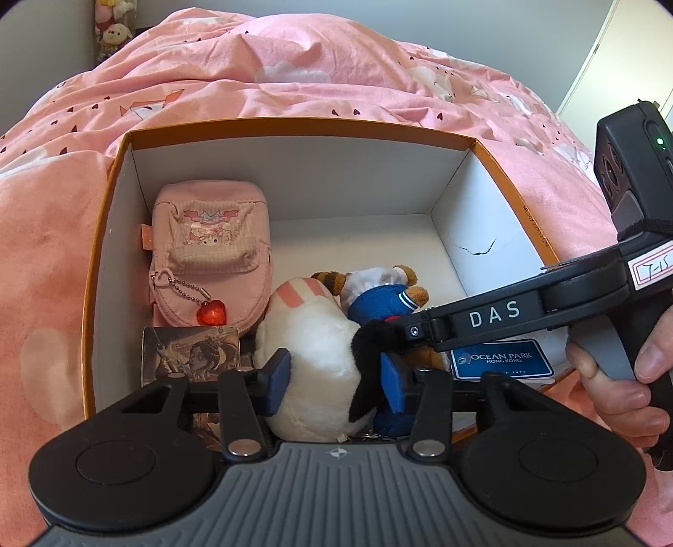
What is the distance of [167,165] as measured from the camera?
194mm

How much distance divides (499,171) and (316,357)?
0.222 meters

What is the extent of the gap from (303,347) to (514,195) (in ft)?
0.693

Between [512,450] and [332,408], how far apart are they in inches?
3.94

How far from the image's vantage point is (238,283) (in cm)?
19.8

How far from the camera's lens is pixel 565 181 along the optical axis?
31.8 cm

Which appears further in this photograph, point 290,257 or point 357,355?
point 290,257

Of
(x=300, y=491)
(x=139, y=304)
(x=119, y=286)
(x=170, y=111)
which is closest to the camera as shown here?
(x=300, y=491)

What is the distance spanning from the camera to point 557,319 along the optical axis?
0.090m

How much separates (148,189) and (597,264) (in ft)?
0.894

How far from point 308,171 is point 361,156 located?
0.046 metres

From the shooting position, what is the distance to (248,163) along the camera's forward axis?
22.0cm

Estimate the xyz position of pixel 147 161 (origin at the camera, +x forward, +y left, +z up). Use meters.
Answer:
(0.184, 0.136, 0.085)

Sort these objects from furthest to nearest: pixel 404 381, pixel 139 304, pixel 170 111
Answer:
1. pixel 170 111
2. pixel 139 304
3. pixel 404 381

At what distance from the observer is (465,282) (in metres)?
0.305

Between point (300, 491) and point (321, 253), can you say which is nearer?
point (300, 491)

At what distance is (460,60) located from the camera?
884mm

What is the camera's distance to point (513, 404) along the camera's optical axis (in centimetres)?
7.8

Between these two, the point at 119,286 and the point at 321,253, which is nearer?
the point at 119,286

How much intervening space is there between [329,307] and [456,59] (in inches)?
45.78

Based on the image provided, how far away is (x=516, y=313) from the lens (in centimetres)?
10.3

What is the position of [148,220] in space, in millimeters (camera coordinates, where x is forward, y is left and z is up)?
(221, 155, 50)

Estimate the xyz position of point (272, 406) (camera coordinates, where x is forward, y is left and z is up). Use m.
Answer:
(0.100, 0.022, -0.043)
